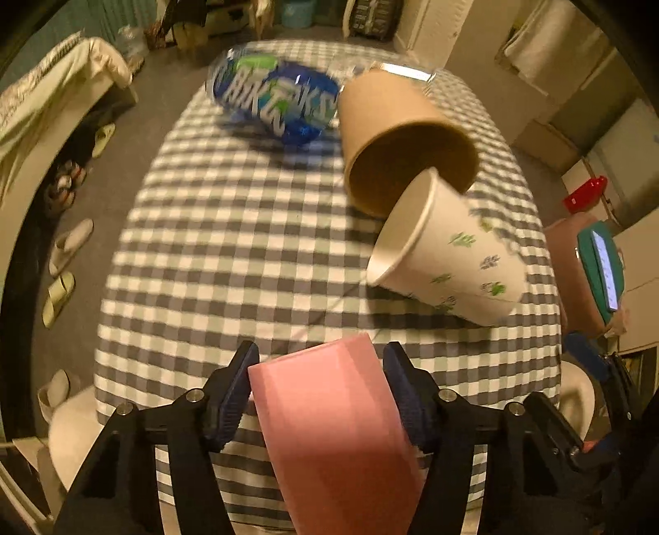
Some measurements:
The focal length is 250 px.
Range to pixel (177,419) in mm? 60 millimeters
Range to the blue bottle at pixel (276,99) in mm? 134 millimeters
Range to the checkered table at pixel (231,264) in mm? 151 millimeters
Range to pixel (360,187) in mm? 153 millimeters
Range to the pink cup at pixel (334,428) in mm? 79 millimeters
